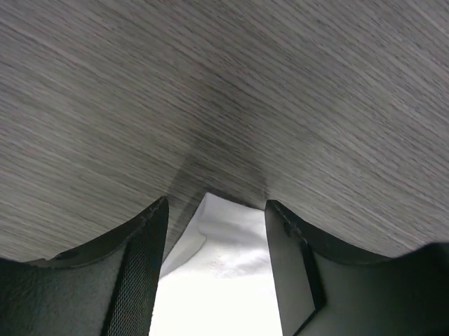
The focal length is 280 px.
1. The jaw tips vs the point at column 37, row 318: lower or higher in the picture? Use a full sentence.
The jaw tips are higher in the picture.
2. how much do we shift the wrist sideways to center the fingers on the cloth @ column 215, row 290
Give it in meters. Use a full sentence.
Lining my fingers up with the cloth @ column 215, row 290 takes a sideways move of 0.003 m left.
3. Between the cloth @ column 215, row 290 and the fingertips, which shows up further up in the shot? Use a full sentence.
In the shot, the fingertips appear further up.
